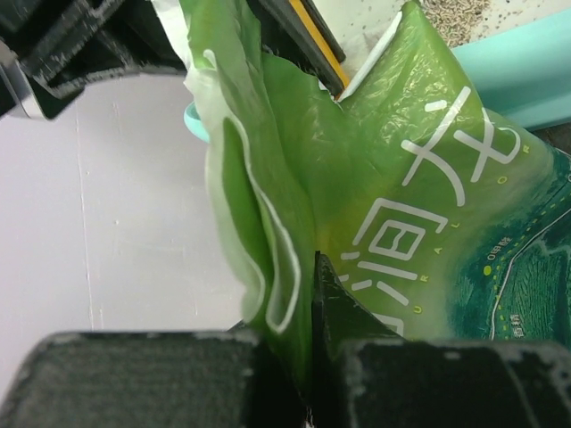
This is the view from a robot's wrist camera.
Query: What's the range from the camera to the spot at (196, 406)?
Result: The distance from the camera to the spot at (196, 406) is 3.1cm.
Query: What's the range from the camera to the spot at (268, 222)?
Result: The distance from the camera to the spot at (268, 222) is 8.6cm.
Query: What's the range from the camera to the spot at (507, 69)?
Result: The distance from the camera to the spot at (507, 69) is 17.7cm.
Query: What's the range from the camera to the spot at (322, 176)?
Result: The distance from the camera to the spot at (322, 176) is 13.5cm.
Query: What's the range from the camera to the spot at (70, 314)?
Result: The distance from the camera to the spot at (70, 314) is 49.3cm.
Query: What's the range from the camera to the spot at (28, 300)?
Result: The distance from the camera to the spot at (28, 300) is 47.6cm.
